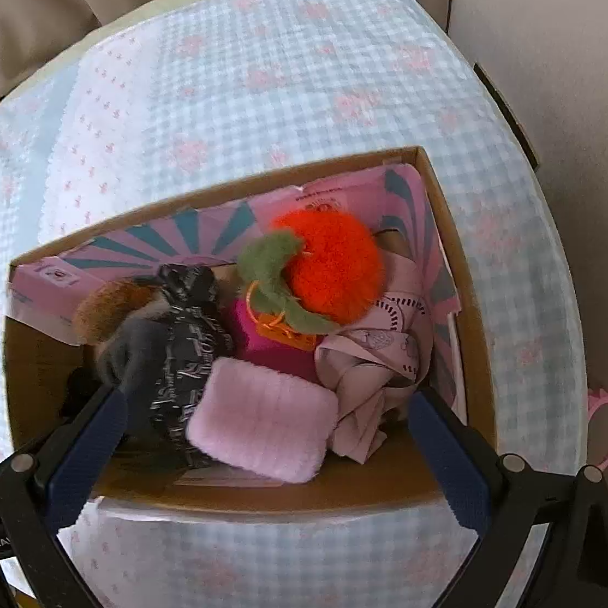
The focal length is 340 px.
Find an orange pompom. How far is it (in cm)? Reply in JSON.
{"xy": [338, 275], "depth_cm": 16.3}
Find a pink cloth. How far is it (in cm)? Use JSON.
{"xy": [262, 421], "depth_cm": 14.6}
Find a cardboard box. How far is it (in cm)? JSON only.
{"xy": [395, 477], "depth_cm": 12.7}
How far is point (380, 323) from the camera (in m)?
0.184
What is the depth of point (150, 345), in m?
0.199
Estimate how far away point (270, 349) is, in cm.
19.6
